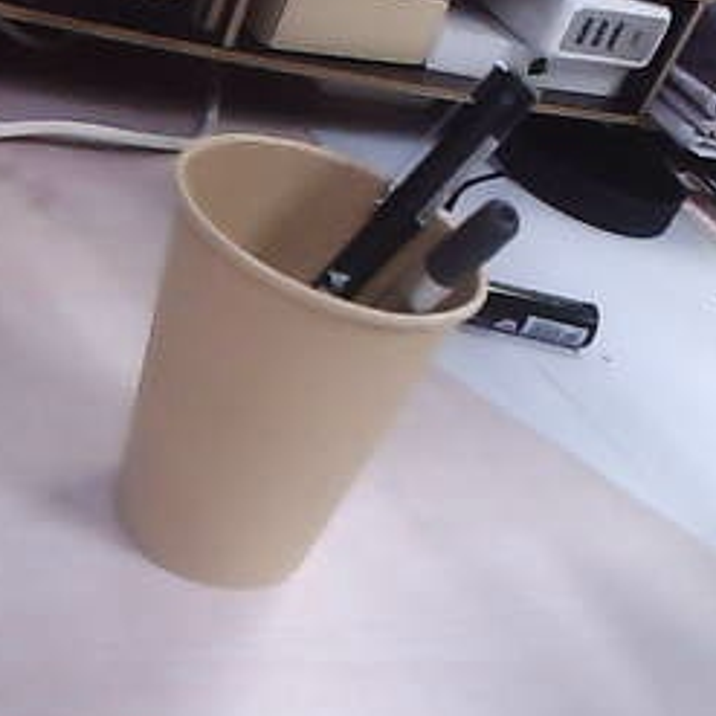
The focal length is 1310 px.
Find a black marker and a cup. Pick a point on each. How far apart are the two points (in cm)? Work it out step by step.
Black marker: at (497, 108), depth ≈ 30.0 cm
Cup: at (276, 384), depth ≈ 28.5 cm
Difference across the image ≈ 8.0 cm
Depth difference = 30.0 − 28.5 = 1.5 cm
Straight-line distance = √(difference across the image² + depth difference²) = √(8.0² + 1.5²) = 8.1 cm
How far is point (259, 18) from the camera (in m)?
0.506
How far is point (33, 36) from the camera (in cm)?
51.5
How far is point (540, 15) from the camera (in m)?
0.584
